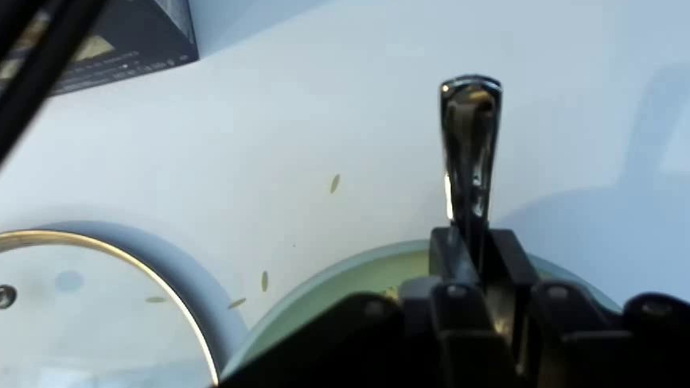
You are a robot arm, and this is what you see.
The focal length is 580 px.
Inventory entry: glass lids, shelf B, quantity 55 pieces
Please give distance of point column 205, row 199 from the silver spoon at column 469, row 143.
14.1 cm
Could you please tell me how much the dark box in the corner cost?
Sorry, the photo can't show its price.
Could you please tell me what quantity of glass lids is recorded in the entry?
The entry records 55 pieces.
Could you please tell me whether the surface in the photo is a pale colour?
Yes, it is pale.
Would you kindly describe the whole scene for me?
A dark gripper is at the bottom of the view, in front of a shiny metal handle and a light green rounded object on a pale surface. A clear round lid with a gold-coloured rim lies at the lower left, and part of a dark printed box is at the upper left. A few small, thin grain-like pieces are scattered on the surface.
Which is nearer to us in this shot, point column 597, row 29 or the silver spoon at column 469, row 143?
the silver spoon at column 469, row 143
